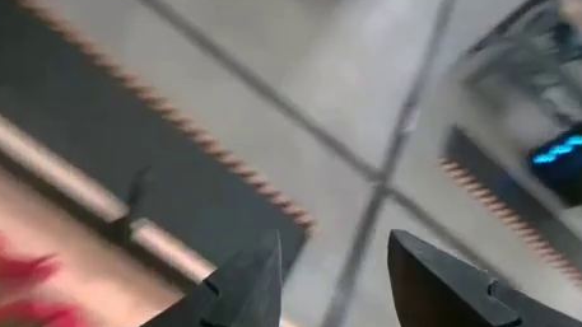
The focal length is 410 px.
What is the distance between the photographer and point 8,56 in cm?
133.7

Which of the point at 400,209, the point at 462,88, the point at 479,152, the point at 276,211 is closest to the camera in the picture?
the point at 276,211

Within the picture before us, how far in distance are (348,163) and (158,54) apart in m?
0.987

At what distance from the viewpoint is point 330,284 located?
1.603 metres

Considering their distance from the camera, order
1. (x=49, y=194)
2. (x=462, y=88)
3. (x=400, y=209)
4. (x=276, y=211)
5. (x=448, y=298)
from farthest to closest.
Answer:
(x=462, y=88), (x=400, y=209), (x=276, y=211), (x=49, y=194), (x=448, y=298)

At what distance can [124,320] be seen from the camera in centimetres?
40.0

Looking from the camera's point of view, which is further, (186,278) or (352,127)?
(352,127)

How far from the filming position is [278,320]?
95 mm

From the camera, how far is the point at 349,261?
1.708 m

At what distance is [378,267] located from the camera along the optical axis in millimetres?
1771

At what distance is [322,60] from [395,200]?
34.73 inches

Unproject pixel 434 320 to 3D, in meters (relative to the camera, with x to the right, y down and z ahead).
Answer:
(0.027, 0.029, 0.075)

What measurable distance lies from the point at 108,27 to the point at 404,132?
160.1 cm

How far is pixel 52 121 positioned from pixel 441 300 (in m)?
1.447

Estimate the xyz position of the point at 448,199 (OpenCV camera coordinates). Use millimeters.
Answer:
(886, 201, 2275)

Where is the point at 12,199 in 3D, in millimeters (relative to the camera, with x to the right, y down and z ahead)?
(-273, 35, 406)

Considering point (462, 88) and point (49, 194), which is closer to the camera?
point (49, 194)

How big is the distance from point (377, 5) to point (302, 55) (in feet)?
3.616

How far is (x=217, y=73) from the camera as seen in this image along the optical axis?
6.086ft

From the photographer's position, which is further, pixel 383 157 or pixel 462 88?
pixel 462 88

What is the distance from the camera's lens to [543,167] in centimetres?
289.1

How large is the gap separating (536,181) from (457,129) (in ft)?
2.495

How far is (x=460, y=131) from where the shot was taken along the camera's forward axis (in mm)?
2710
